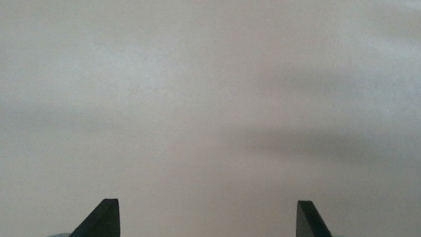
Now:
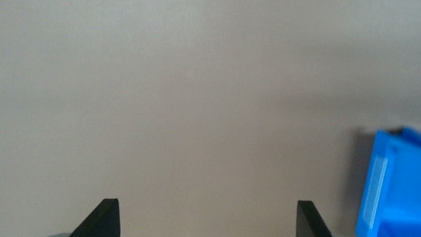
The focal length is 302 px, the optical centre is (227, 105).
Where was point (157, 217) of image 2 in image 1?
out of view
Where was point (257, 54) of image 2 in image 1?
[239, 201]
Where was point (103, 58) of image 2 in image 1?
[35, 189]
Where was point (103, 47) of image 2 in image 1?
[37, 175]
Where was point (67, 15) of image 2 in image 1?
out of view
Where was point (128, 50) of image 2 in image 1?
[70, 182]
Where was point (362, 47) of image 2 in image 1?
[375, 202]
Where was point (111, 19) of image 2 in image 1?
[52, 140]
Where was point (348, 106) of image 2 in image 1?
out of view
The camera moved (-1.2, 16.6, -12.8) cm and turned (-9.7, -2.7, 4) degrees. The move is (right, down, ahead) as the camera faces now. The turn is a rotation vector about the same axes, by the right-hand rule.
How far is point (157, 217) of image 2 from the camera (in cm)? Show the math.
Match in image 1: out of view, so can't triangulate
Estimated depth ≈ 70.2 cm
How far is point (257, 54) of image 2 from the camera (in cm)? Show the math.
Match in image 1: (239, 201)
Lens distortion: small
Without the rotation = (239, 201) rotated by (9.7, 2.7, -4) degrees = (257, 146)
Parallax in y = 146 - 54 = 92 px
Pixels from centre = 146 - 105 = 41 px
Depth = (focal length * move down - pixels from centre * move ahead) / parallax = (302 * 16.6 - 41 * (-12.8)) / 92 = (5013.2 - (-524.8)) / 92 = 5538 / 92 = 60.2 cm
